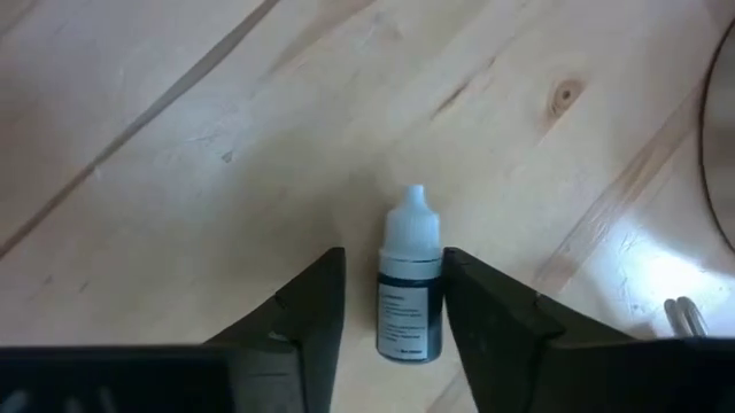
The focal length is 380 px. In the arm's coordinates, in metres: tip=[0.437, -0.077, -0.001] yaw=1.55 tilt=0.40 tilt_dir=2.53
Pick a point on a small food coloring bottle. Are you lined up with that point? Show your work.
Small food coloring bottle: pixel (410, 290)
Spot straight below the gripper: (402, 268)
Error right in the image ≈ -0.001 m
Error up in the image ≈ -0.004 m
Image right, in the arm's axes = (cos(yaw), sin(yaw)) = (cos(1.55), sin(1.55)) = (0.021, 1.000)
Image up, in the arm's axes = (-sin(yaw), cos(yaw)) = (-1.000, 0.021)
Move = error right × image right + error up × image up = -0.001 × (0.021, 1.000) + (-0.004) × (-1.000, 0.021) = (0.004, -0.001) m
Goal = tip + move = (0.437, -0.077) + (0.004, -0.001) = (0.441, -0.078) m
Length of the move = √(0.004² + (-0.001)²) = 0.004 m
Lined up (within 0.02 m)? 0.004 < 0.02, so yes
